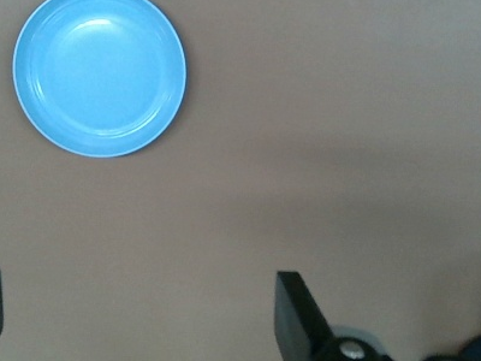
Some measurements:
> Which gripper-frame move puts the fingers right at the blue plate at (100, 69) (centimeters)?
7.2 cm to the left, then 6.6 cm up, then 39.8 cm forward
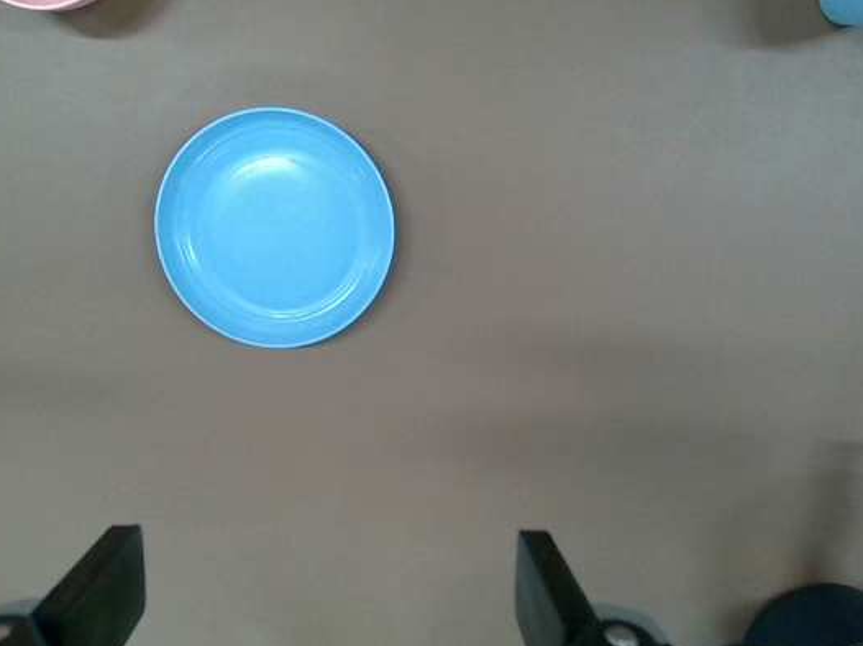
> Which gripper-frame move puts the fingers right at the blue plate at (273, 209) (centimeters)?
7.5 cm to the left, then 10.5 cm up, then 39.2 cm forward
